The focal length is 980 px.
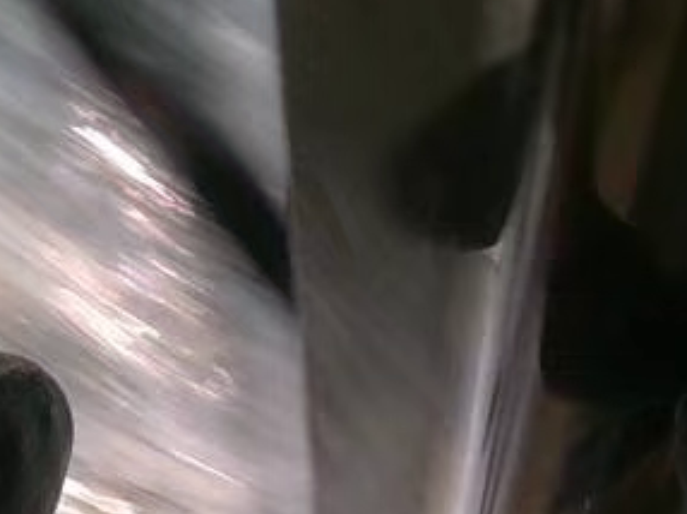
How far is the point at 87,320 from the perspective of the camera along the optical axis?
11.5 centimetres

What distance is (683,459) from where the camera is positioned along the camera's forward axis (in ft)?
0.316

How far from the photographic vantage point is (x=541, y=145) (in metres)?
0.087

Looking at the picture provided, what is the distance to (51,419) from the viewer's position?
0.314 ft

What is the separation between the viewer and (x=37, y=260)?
11.1 centimetres

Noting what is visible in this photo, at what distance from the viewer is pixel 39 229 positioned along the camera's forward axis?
0.108 m

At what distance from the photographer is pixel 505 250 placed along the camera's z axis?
0.314ft

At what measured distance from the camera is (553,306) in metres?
0.099

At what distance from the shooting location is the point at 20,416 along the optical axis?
0.287ft
